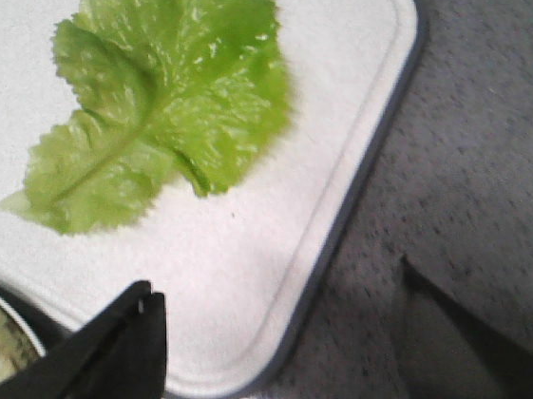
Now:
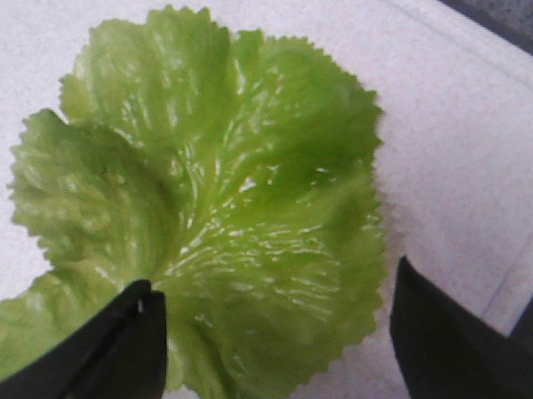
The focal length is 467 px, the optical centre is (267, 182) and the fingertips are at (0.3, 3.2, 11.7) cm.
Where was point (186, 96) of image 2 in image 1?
[151, 10]
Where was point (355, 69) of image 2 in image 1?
out of view
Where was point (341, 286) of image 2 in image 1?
[262, 106]
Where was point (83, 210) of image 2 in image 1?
[96, 69]
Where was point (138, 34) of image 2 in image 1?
out of view
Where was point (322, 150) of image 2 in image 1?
[241, 31]
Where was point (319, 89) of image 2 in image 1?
out of view
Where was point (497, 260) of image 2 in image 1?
[361, 82]
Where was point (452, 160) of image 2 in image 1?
[327, 29]
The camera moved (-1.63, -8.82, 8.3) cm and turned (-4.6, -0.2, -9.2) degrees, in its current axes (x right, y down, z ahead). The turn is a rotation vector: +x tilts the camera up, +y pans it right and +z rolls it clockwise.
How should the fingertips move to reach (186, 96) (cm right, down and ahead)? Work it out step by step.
Same point in image 1: (151, 10)
Lens distortion: small
With the camera's turn undone = (151, 10) rotated by (4.6, 0.2, 9.2) degrees = (182, -51)
Parallax in y = -51 − 96 = -147 px
Pixels from centre = -51 − 182 = -233 px
Depth = (focal length × move down − pixels from centre × move ahead) / parallax = (467 × (-8.82) − (-233) × 8.3) / (-147) = (-4118.94 − (-1933.9)) / (-147) = -2185.04 / (-147) = 14.9 cm
Right of the camera = (x − centre x) × depth / focal length = (186 − 267) × 14.9 / 467 = -2.6 cm
Down from the camera = (y − centre y) × depth / focal length = (96 − 182) × 14.9 / 467 = -2.7 cm
Offset = (right, down, depth) − fingertips = (-2.6, -2.7, 14.9) − (0.3, 3.2, 11.7) = (-2.9, -5.9, 3.2) cm
Between the fingers? no
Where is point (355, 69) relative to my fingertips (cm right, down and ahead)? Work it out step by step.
Same point in image 1: out of view, so can't triangulate
Depth by eye ≈ 16.8 cm
Right of the camera = (x − centre x) × depth / focal length = (355 − 267) × 16.8 / 467 = 3.2 cm
Down from the camera = (y − centre y) × depth / focal length = (69 − 182) × 16.8 / 467 = -4.1 cm
Offset = (right, down, depth) − fingertips = (3.2, -4.1, 16.8) − (0.3, 3.2, 11.7) = (2.9, -7.3, 5.1) cm
Between the fingers? no
